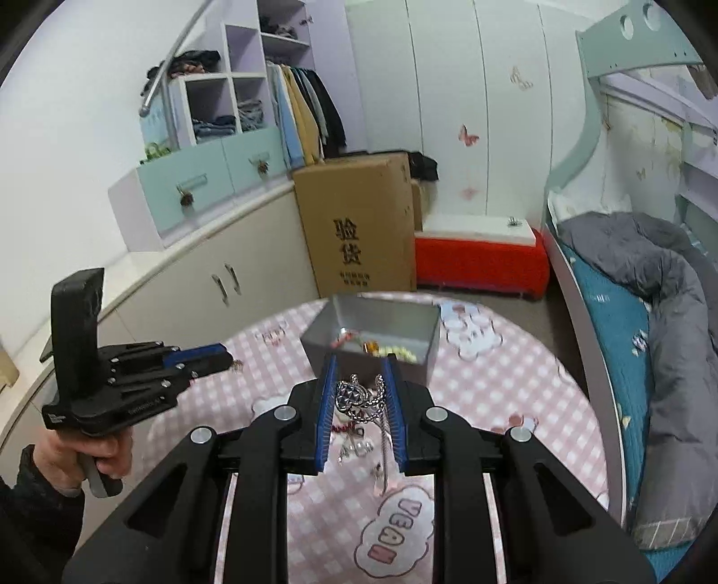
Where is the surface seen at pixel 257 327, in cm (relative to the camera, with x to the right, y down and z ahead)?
(-16.9, 5.8, 44.3)

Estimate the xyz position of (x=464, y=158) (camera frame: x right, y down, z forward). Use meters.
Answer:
(0.625, -0.788, 1.415)

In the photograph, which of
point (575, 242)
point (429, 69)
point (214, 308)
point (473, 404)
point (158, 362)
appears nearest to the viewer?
point (158, 362)

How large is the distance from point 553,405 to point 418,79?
1671mm

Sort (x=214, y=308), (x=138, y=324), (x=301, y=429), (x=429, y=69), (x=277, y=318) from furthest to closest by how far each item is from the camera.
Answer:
1. (x=429, y=69)
2. (x=214, y=308)
3. (x=138, y=324)
4. (x=277, y=318)
5. (x=301, y=429)

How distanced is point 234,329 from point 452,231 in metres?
1.172

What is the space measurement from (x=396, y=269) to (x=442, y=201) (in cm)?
71.6

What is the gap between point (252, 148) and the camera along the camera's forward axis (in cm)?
100.0

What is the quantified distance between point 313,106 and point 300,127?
204 millimetres

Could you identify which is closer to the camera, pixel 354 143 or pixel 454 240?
pixel 454 240

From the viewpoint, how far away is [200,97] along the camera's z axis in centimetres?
83.2

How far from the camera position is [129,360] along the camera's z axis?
0.569 feet

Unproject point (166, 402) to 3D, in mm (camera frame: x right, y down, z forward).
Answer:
(-132, 75, 146)

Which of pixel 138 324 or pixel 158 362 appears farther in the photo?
pixel 138 324

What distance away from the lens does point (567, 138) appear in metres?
1.057

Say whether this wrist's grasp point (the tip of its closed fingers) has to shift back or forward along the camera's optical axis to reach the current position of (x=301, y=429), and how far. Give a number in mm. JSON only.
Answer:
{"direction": "back", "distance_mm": 56}

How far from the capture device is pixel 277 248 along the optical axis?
1.119m

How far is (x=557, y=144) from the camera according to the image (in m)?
1.114

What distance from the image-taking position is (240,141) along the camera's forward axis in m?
0.933

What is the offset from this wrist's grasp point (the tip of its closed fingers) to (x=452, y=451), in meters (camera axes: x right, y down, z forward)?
(0.023, 0.004, -0.069)

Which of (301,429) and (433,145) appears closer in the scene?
(301,429)

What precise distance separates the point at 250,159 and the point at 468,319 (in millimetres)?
1061

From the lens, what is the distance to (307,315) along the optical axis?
450 millimetres

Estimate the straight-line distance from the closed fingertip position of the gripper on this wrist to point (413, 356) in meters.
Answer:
0.225

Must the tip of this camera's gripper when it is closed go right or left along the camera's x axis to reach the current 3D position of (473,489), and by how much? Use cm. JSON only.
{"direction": "right", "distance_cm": 2.5}

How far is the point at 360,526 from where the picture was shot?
7.13 inches

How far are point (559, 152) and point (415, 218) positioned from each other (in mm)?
994
